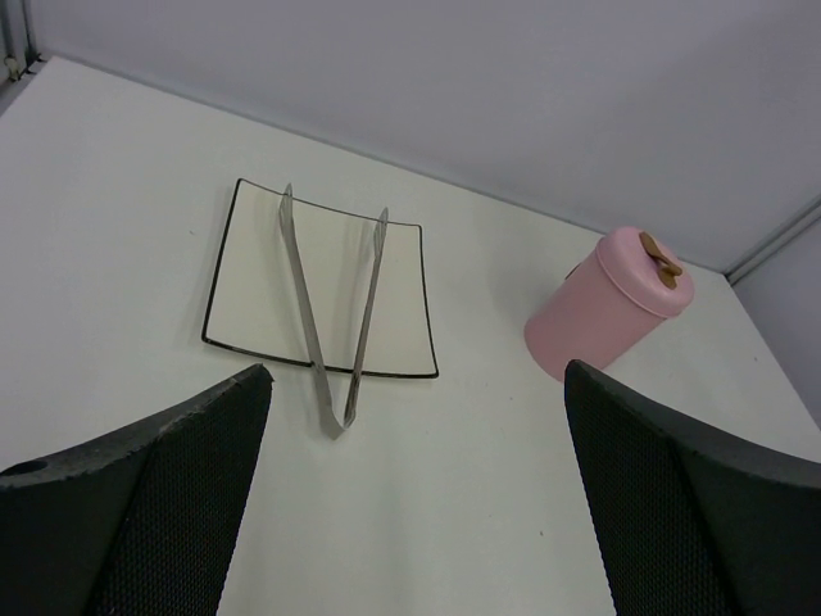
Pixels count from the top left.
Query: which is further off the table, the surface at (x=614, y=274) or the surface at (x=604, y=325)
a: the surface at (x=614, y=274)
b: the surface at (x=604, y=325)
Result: a
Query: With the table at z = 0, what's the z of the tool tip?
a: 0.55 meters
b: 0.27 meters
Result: b
